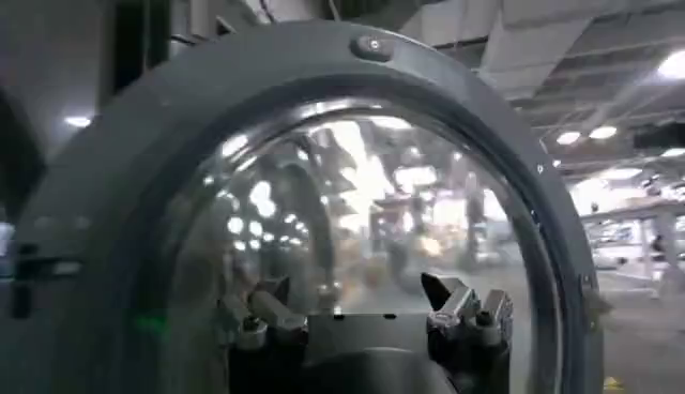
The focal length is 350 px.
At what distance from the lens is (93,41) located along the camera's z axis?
32.7cm

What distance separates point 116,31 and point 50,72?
10.9 centimetres

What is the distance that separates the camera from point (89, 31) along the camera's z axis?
1.060 feet

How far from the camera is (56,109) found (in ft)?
0.953

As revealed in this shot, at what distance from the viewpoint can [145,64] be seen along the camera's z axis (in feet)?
1.330

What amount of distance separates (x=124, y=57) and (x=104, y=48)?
4.3 centimetres

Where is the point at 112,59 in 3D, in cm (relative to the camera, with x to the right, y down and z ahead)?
(-23.1, -14.0, 35.6)

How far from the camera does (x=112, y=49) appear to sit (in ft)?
1.173

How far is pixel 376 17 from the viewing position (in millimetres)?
6060

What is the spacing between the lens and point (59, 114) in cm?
29.3

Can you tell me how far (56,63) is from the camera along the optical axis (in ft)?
0.951

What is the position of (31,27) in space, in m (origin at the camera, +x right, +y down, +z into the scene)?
(-0.238, -0.131, 0.271)

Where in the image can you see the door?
(128, 192)
